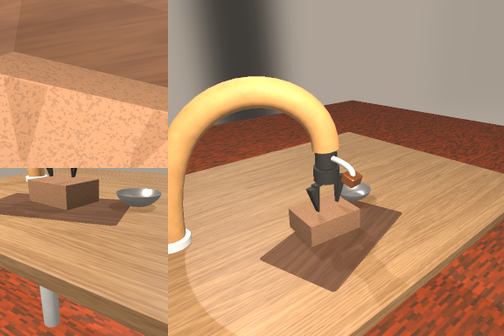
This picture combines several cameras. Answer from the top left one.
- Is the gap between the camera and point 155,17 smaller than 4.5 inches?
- Nope
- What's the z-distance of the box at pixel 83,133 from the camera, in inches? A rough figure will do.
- Approximately 5 inches.
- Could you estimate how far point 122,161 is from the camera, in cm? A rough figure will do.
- Depth: 12 centimetres.
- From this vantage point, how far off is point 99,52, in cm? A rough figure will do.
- That's 16 centimetres.
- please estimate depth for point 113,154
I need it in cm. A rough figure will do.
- 12 centimetres or so.
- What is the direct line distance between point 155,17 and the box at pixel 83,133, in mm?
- Best guess: 102 millimetres.
